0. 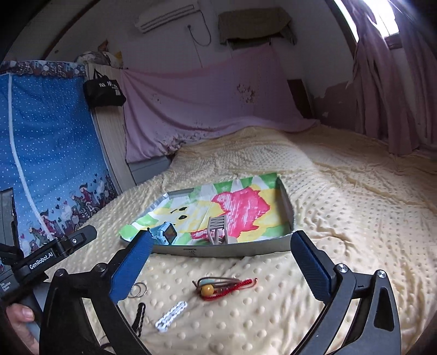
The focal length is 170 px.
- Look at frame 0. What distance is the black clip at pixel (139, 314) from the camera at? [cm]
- 16.1 centimetres
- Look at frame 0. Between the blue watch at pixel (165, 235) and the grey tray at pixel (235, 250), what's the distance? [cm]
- 13.9 centimetres
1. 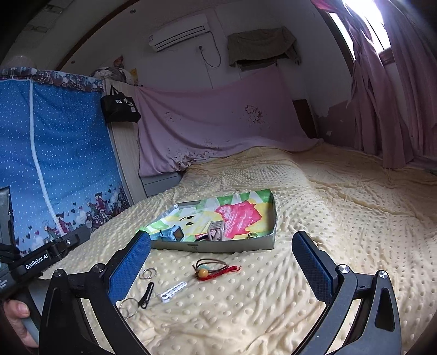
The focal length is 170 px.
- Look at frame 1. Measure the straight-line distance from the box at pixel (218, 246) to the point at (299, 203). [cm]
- 26.5 centimetres
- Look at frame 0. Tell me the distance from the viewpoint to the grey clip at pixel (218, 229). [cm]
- 26.4 centimetres
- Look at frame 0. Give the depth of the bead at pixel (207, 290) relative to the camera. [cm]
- 18.8 centimetres
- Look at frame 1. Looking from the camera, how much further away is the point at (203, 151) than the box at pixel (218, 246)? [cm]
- 121.3 centimetres
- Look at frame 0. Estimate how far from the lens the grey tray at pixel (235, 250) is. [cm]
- 23.7 centimetres
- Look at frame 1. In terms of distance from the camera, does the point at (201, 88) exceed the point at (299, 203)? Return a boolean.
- true
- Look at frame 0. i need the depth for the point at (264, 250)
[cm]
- 23.0 centimetres
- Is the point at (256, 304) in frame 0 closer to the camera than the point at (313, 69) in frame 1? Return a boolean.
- true
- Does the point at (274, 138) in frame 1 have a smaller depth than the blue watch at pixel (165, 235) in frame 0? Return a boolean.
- false
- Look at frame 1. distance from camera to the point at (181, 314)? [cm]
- 18.4 centimetres
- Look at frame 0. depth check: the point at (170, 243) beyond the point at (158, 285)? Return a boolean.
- true
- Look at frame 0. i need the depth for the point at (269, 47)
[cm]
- 129.6 centimetres
